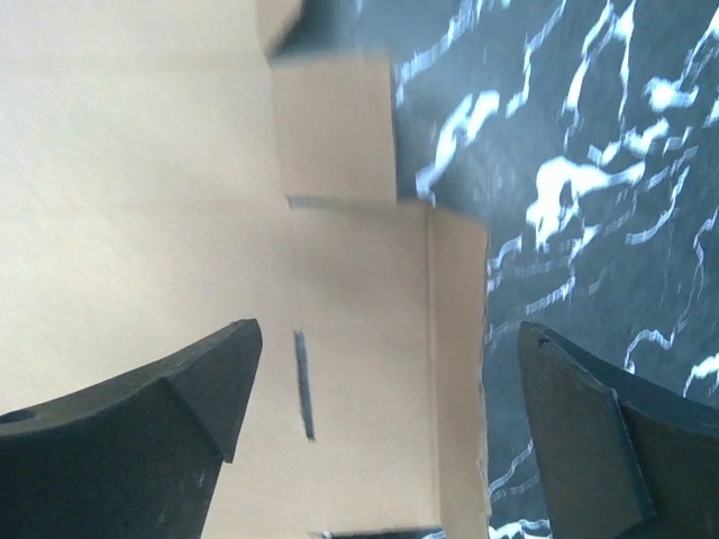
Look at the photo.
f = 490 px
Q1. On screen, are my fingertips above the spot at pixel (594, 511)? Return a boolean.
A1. True.

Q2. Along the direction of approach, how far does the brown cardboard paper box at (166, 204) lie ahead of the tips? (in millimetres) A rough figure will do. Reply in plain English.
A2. Something like 80 millimetres.

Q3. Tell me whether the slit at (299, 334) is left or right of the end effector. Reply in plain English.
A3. The slit at (299, 334)? left.

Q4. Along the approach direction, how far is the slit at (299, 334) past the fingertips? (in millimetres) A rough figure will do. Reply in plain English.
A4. Approx. 46 millimetres.

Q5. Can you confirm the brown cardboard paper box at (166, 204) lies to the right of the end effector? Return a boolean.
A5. False

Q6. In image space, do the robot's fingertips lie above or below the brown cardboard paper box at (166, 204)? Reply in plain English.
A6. The robot's fingertips appear below the brown cardboard paper box at (166, 204) in the picture.

